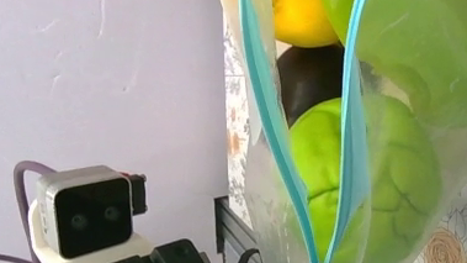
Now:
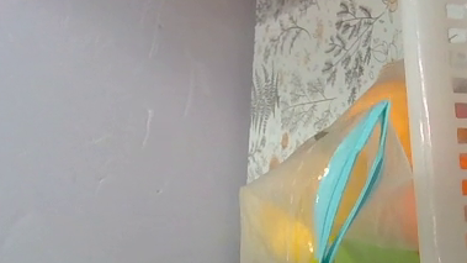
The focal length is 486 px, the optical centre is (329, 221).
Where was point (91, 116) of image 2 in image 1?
out of view
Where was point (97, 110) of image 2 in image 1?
out of view
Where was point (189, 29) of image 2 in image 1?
out of view
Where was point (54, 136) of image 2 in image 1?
out of view
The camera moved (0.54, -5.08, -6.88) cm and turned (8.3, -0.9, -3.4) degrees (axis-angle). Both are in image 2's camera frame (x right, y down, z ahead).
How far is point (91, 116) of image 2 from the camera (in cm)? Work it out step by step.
Match in image 1: out of view, so can't triangulate
Estimated depth ~ 67.3 cm
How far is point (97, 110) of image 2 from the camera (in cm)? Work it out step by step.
Match in image 1: out of view, so can't triangulate
Estimated depth ~ 67.4 cm
